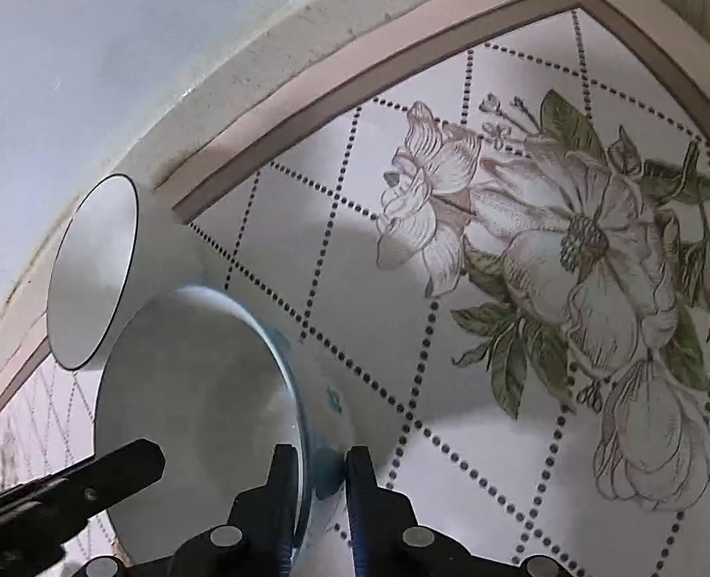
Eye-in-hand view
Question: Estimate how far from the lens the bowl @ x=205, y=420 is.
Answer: ~16.9 centimetres

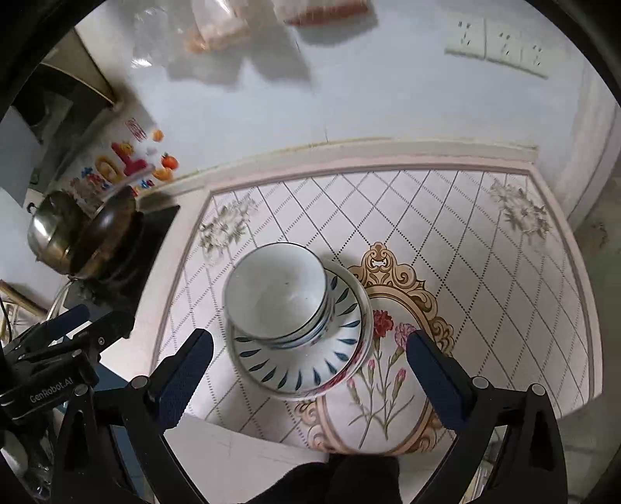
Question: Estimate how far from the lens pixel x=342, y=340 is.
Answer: ~29.7 centimetres

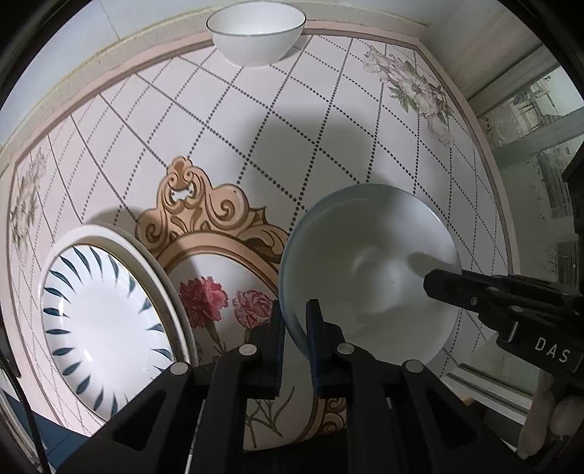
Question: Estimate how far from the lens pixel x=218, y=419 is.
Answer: ~4.3 centimetres

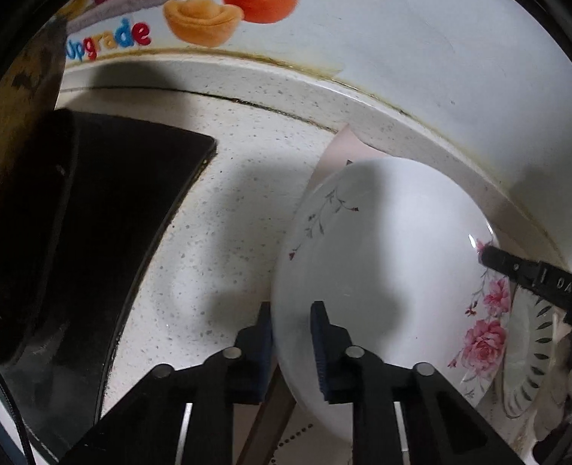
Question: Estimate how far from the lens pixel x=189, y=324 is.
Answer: ~13.3 centimetres

